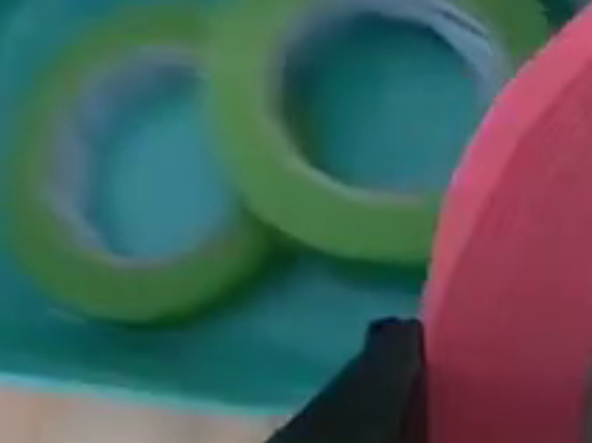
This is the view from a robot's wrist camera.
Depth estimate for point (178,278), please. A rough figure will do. Roughly 32 cm.
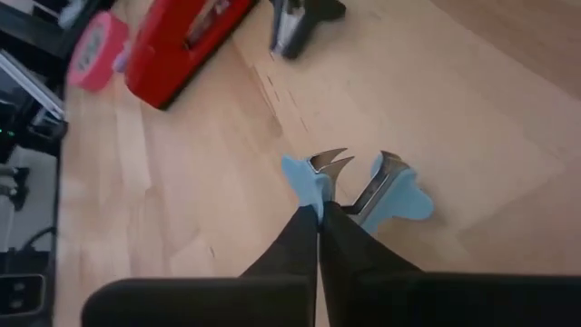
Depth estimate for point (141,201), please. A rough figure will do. Roughly 27 cm.
